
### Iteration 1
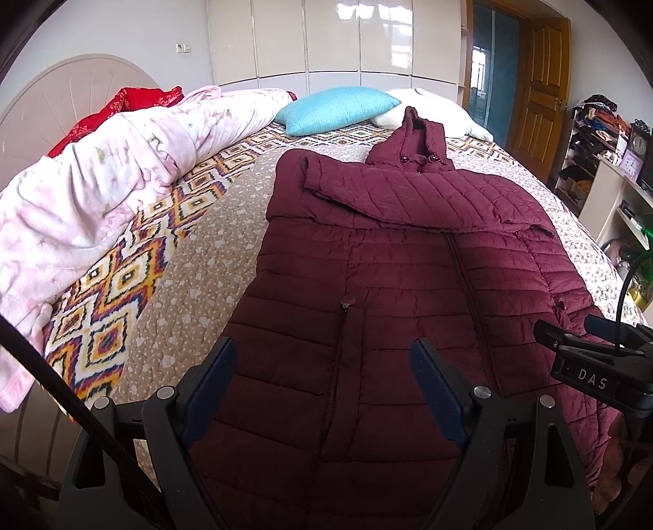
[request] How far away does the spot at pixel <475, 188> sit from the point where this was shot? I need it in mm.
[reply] 352
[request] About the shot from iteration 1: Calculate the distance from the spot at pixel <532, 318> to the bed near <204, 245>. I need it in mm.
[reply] 454

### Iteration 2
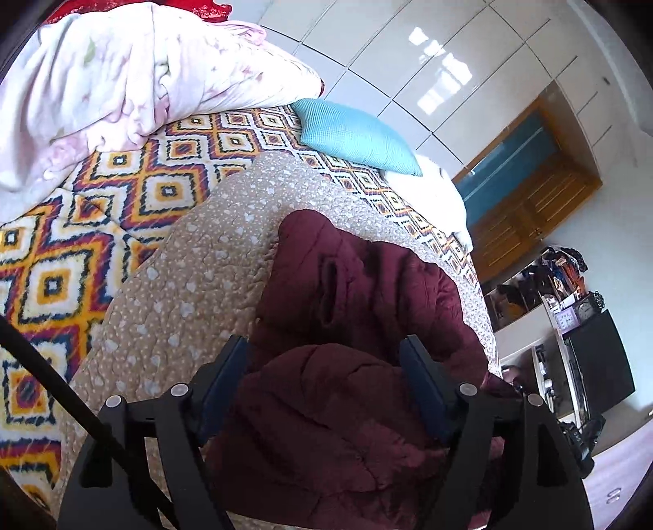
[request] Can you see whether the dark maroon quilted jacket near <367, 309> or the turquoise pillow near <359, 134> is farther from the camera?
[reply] turquoise pillow
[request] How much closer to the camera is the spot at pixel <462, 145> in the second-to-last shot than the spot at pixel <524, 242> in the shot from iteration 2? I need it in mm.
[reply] 1344
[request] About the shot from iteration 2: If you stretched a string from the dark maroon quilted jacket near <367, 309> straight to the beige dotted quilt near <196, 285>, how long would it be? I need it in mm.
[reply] 213
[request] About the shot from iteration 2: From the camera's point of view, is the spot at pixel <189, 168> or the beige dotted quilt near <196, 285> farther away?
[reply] spot at pixel <189, 168>
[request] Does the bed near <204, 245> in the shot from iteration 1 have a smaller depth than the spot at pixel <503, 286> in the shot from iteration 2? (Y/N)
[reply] Y.
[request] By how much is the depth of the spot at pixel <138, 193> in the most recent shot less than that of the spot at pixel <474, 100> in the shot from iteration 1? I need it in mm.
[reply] 1914
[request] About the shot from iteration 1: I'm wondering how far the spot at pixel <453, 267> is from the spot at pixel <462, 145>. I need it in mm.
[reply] 766
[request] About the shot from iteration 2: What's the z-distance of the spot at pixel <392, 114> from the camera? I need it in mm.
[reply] 1674
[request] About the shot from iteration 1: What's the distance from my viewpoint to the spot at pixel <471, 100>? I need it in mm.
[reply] 2197
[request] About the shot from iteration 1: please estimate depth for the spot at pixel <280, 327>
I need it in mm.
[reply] 229
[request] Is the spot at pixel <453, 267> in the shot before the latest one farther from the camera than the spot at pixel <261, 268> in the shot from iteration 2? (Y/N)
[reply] N.
